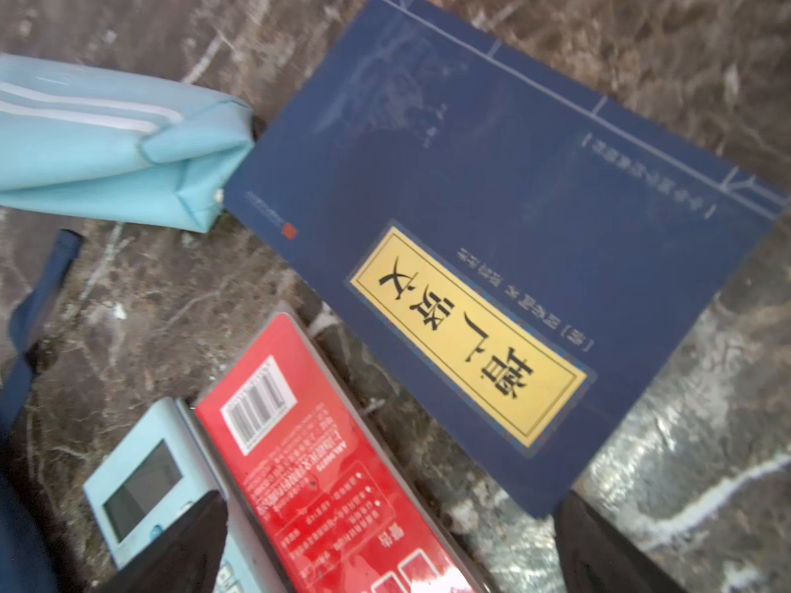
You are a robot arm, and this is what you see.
A puck slides from the barcode horizontally toward the right border of the image. Will it go over the image's central vertical line?
A) no
B) yes
B

If the image were displayed upside down on a monitor, which of the navy book or the barcode would a viewer see further down the screen?
A) the navy book
B) the barcode
A

Suppose a calibration error shifted a marker from the navy book to the barcode. In which direction is the shift, right or left?
A) right
B) left
B

If the red packet @ (324, 460) tows the navy book behind it, which way is the pair heading in the image, left or right?
A) right
B) left
B

